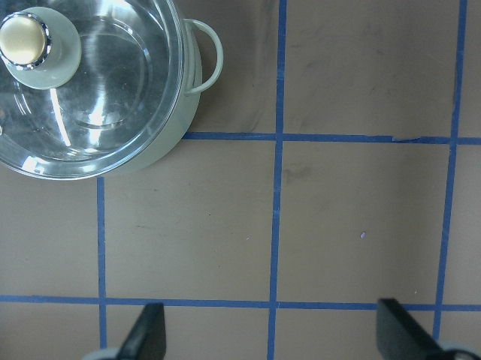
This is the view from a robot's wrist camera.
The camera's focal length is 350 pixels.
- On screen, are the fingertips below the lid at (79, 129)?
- Yes
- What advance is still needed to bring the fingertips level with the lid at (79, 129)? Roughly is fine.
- 24 centimeters
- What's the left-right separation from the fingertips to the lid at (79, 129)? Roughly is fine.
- Left by 19 centimeters
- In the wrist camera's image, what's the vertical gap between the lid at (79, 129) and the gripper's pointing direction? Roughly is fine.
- Up by 9 centimeters
